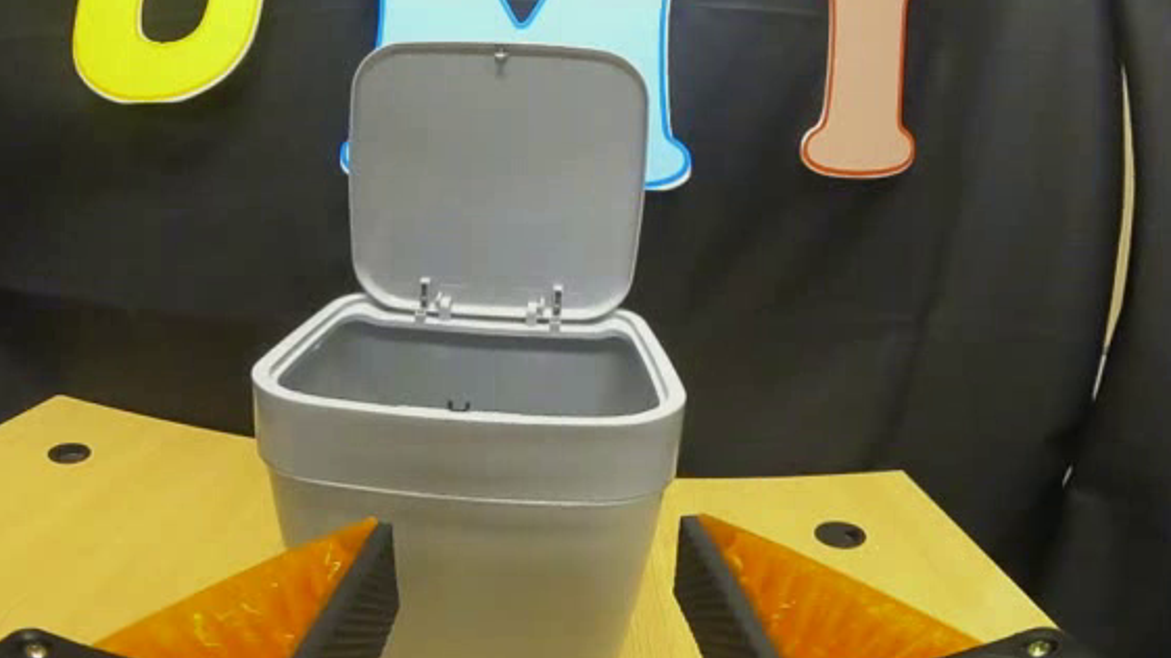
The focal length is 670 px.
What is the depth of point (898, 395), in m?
0.718
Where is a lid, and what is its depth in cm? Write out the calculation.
Location: (495, 124)
Opposite edges: (348, 174), (644, 185)
Size in the image = √((644 − 348)² + (185 − 174)²) = 296 px
Physical size ≈ 19.1 cm
Depth = focal length × physical size ÷ size in the image = 670 × 19.1 ÷ 296 = 43.2 cm
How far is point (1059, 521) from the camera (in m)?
0.586
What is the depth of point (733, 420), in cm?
72.4
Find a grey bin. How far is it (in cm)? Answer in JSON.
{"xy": [412, 374], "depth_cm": 44.8}
